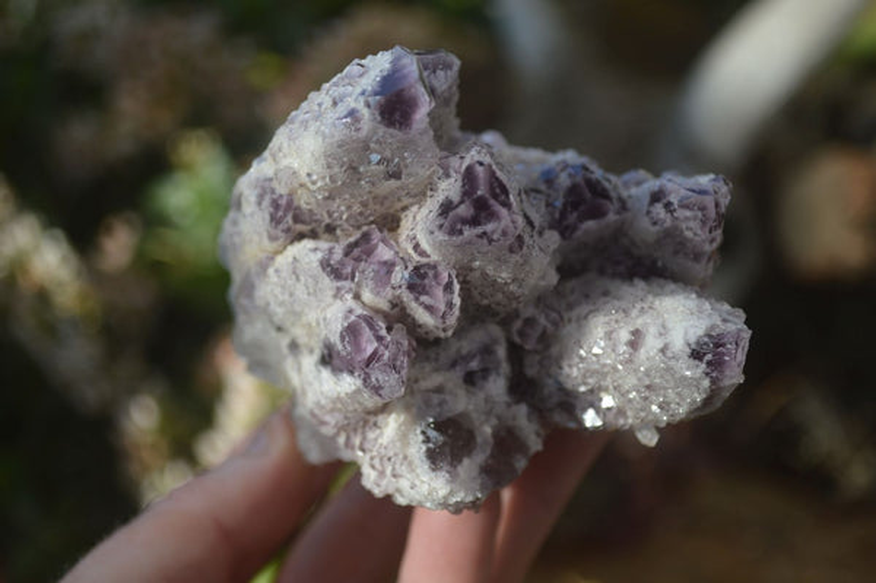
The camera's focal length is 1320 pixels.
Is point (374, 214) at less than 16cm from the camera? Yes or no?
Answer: No
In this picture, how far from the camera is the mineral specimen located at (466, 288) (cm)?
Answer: 22.0cm
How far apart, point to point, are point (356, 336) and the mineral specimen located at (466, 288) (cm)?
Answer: 2.0cm
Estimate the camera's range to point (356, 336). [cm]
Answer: 21.5cm
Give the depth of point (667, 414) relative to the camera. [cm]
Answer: 21.8cm
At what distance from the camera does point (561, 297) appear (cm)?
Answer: 23.0cm
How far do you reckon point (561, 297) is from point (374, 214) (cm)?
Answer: 3.6cm
